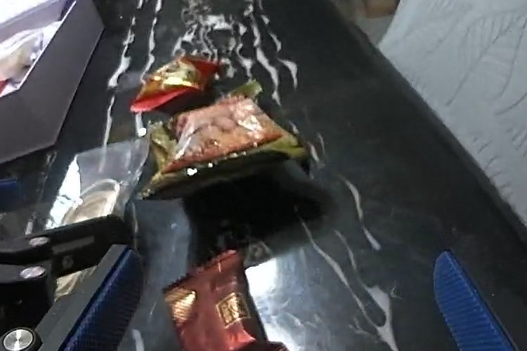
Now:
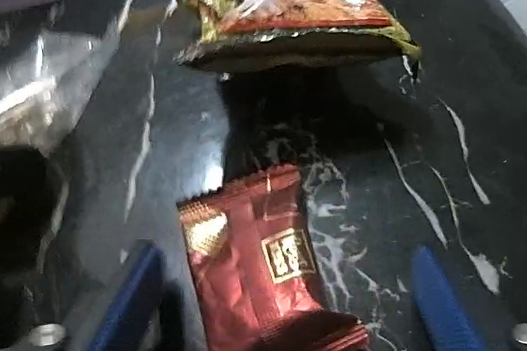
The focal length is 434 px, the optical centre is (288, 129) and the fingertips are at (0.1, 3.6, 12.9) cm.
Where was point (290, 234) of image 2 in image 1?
[232, 296]
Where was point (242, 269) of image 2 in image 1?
[205, 324]
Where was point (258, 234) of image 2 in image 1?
[214, 300]
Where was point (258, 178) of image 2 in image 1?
[212, 263]
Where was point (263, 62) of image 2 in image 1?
[198, 185]
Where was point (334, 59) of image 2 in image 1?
[246, 172]
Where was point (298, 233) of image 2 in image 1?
[237, 295]
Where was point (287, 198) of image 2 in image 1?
[230, 273]
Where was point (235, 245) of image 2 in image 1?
[200, 309]
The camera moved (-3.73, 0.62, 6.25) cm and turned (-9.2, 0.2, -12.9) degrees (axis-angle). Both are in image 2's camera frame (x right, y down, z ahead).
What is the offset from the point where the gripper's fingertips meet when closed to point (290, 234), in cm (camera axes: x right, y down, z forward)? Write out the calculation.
Same point in image 1: (232, 296)
Lens distortion: too large to triangulate
Depth by eye: about 12.0 cm
Right of the camera = (x - centre x) * depth / focal length = (290 - 288) * 12.0 / 434 = 0.1 cm
Down from the camera = (y - centre y) * depth / focal length = (234 - 129) * 12.0 / 434 = 2.9 cm
From the fingertips = (right, down, depth) - fingertips = (0.1, 2.9, 12.0) - (0.1, 3.6, 12.9) = (0.0, -0.7, -0.9) cm
Is that point where the fingertips would close? yes
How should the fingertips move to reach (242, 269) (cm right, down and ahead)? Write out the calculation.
Same point in image 1: (205, 324)
Lens distortion: too large to triangulate
Depth by eye: about 11.5 cm
Right of the camera: about -1.3 cm
Down from the camera: about 3.9 cm
From the fingertips = (right, down, depth) - fingertips = (-1.3, 3.9, 11.5) - (0.1, 3.6, 12.9) = (-1.4, 0.3, -1.4) cm
Is that point where the fingertips would close? yes
